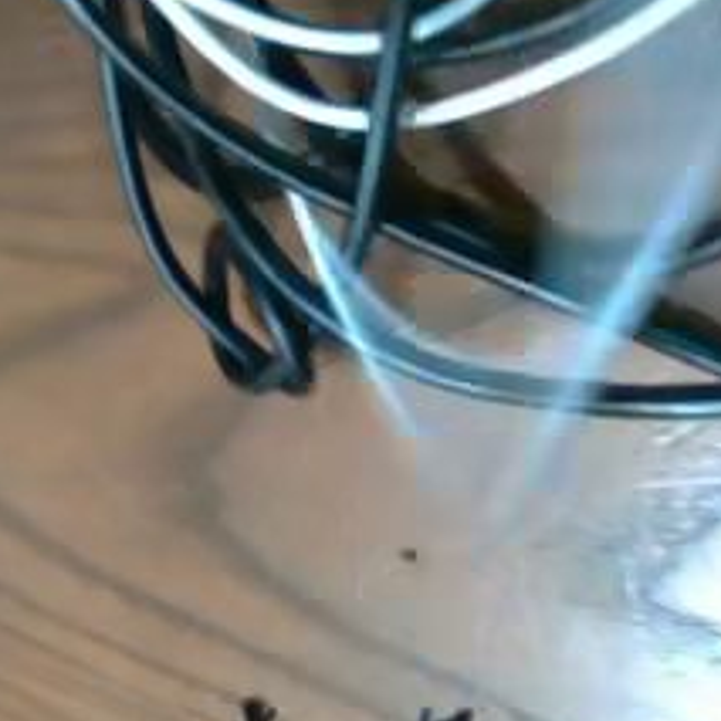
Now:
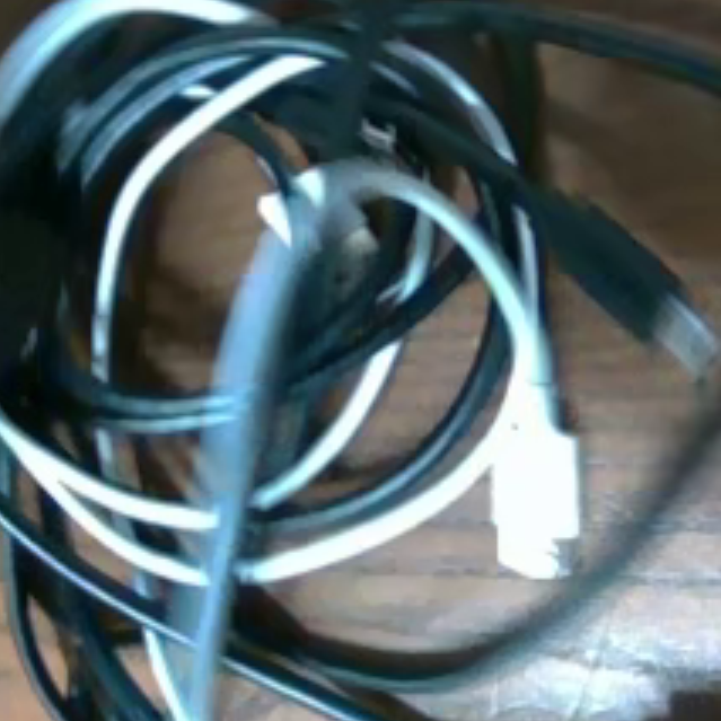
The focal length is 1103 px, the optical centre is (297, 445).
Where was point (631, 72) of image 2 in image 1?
out of view
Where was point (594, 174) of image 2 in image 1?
out of view
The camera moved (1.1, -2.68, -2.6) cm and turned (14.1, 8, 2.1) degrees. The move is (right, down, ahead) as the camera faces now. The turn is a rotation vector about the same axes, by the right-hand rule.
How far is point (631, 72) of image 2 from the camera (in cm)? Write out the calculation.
Match in image 1: out of view, so can't triangulate
Estimated depth ≈ 16.9 cm
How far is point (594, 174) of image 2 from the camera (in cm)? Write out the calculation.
Match in image 1: out of view, so can't triangulate
Estimated depth ≈ 17.2 cm
